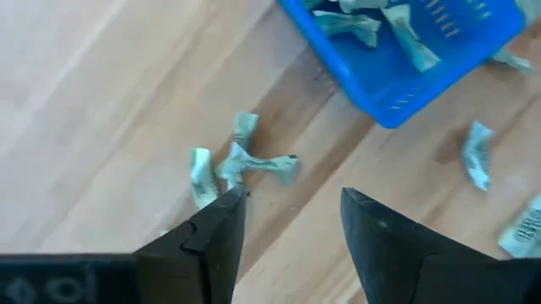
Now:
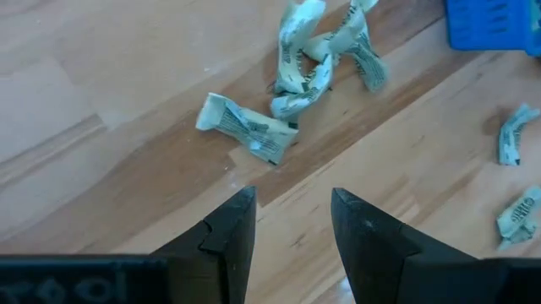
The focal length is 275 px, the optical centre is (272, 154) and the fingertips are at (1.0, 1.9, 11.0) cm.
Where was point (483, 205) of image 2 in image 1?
[473, 232]
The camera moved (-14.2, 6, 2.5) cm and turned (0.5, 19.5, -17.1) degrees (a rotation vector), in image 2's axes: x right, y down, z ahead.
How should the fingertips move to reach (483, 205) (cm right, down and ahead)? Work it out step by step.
Match in image 1: (473, 232)
Lens distortion: small
With the camera's turn undone = (473, 232) rotated by (-0.5, -19.5, 17.1) degrees = (330, 258)
Disparity in x = 330 - 483 = -153 px
Pixels from centre = 330 - 272 = 58 px
Depth = (focal length * move right - pixels from centre * move ahead) / disparity = (275 * (-14.2) - 58 * 2.5) / (-153) = (-3905 - 145) / (-153) = -4050 / (-153) = 26.5 cm
Right of the camera: about 20.7 cm
Down from the camera: about 5.0 cm
From the fingertips = (right, down, depth) - fingertips = (20.7, 5.0, 26.5) - (1.0, 1.9, 11.0) = (19.7, 3.1, 15.5) cm
If I closed now, would that point be between the fingertips? no
